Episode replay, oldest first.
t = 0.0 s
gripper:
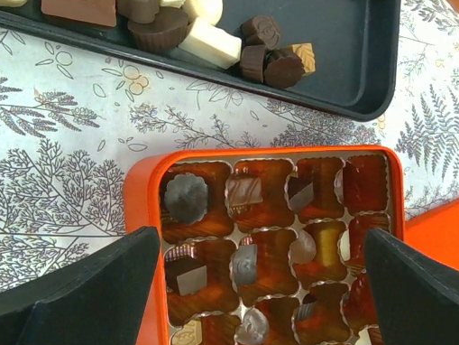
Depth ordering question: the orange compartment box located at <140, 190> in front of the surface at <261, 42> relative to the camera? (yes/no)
Yes.
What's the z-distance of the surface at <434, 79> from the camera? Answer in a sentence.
The camera is separated from the surface at <434, 79> by 38.1 cm.
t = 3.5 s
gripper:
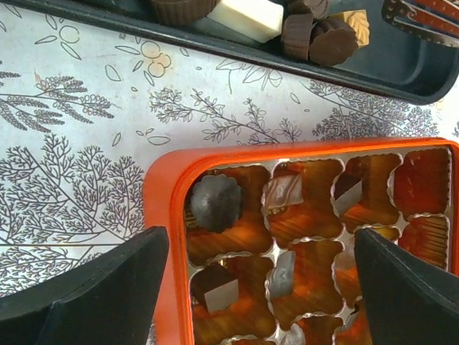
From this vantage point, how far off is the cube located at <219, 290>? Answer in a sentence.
The estimated depth of the cube located at <219, 290> from the camera is 19.9 cm.
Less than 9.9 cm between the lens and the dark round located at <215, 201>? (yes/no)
No.
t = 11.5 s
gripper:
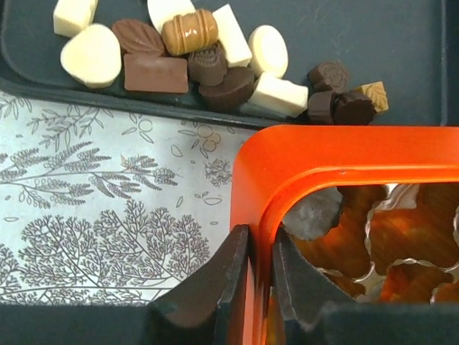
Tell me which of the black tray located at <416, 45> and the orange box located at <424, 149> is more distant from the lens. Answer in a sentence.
Given the black tray located at <416, 45> and the orange box located at <424, 149>, the farther one from the lens is the black tray.
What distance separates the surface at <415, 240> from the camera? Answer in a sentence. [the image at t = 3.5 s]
The range from the camera to the surface at <415, 240> is 25.0 cm.
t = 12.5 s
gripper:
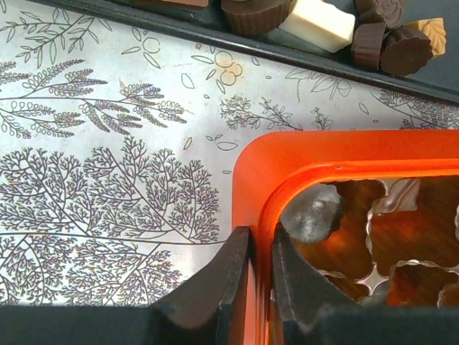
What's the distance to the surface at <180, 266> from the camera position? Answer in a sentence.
Measured from the camera, the surface at <180, 266> is 20.9 cm away.
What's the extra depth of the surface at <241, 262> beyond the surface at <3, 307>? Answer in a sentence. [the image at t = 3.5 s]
The depth gap between the surface at <3, 307> and the farther surface at <241, 262> is 12.9 cm.
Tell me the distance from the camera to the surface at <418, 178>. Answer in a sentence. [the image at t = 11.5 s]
The depth of the surface at <418, 178> is 12.4 cm.
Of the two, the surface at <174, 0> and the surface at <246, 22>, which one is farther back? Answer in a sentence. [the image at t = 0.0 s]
Of the surface at <174, 0> and the surface at <246, 22>, the one with the larger depth is the surface at <246, 22>.
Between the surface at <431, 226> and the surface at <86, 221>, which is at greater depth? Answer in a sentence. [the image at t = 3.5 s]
As for the surface at <431, 226> and the surface at <86, 221>, the farther away is the surface at <431, 226>.
